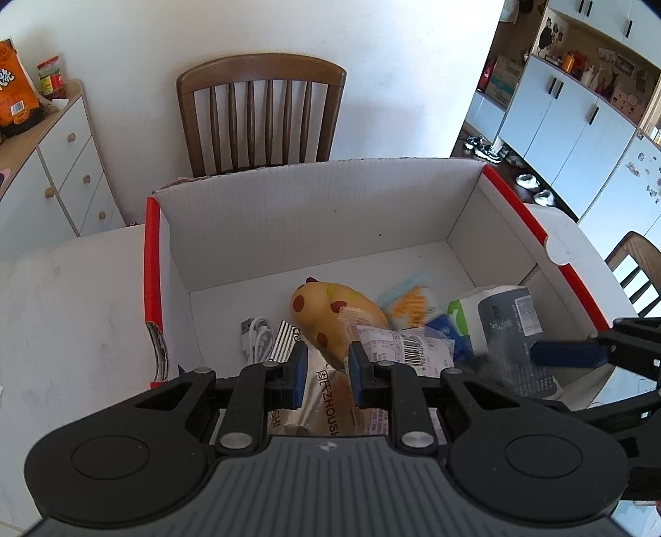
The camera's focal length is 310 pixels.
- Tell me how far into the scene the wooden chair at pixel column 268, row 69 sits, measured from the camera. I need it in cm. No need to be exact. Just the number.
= 69
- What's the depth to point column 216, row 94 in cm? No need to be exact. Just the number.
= 70
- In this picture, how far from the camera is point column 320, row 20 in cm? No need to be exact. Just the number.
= 63
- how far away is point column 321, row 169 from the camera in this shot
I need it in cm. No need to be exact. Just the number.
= 20
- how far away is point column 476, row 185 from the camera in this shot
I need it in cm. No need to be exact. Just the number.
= 26
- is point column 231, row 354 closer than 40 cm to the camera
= Yep
